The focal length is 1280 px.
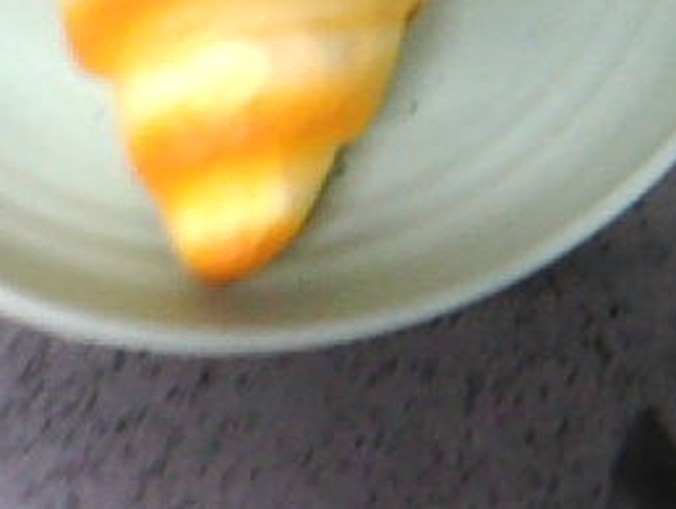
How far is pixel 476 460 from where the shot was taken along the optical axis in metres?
0.235

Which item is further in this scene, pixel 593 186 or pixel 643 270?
pixel 643 270

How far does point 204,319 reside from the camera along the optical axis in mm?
204

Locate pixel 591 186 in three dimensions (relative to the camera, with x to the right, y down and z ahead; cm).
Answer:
(4.1, -1.1, 21.4)

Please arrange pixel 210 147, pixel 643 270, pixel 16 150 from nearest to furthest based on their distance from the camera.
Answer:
1. pixel 210 147
2. pixel 16 150
3. pixel 643 270

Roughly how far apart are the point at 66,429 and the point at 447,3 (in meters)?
0.102

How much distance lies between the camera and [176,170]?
0.201m

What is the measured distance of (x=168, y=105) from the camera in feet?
0.647

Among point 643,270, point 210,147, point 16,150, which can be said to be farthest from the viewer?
point 643,270

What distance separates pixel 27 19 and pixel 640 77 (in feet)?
0.349

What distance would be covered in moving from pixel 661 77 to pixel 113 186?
9.4 centimetres

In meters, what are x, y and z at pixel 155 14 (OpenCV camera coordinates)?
(-0.028, -0.037, 0.193)

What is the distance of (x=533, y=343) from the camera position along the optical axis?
0.238 meters

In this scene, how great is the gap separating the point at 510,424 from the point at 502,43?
2.68 inches

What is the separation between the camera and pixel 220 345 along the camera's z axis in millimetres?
202

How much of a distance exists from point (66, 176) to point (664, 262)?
109 mm

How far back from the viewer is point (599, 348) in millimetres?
239

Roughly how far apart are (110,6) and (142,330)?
0.051 meters

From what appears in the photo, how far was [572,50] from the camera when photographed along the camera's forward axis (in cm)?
23.1

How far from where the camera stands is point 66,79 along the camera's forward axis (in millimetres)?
224

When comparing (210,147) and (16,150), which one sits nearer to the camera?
(210,147)

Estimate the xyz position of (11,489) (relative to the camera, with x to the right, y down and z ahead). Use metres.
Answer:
(-0.058, 0.042, 0.225)
